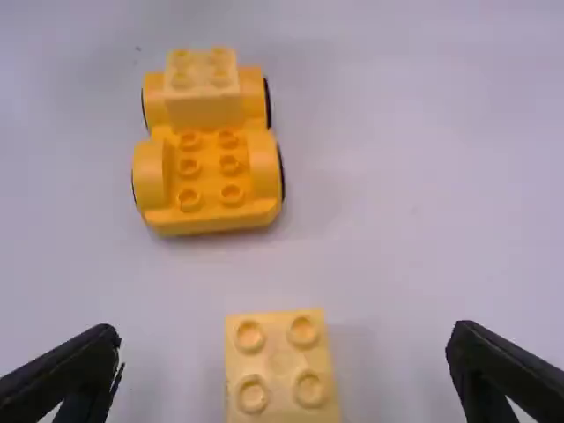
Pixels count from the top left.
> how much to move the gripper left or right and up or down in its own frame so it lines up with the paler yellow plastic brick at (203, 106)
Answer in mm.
37 millimetres left, 50 millimetres up.
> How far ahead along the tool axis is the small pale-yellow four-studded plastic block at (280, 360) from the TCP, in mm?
6 millimetres.
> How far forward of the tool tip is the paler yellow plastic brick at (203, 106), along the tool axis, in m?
0.089 metres.
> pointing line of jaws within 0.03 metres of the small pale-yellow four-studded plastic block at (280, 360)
Yep.
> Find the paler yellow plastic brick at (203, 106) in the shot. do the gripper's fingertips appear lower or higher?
Lower.
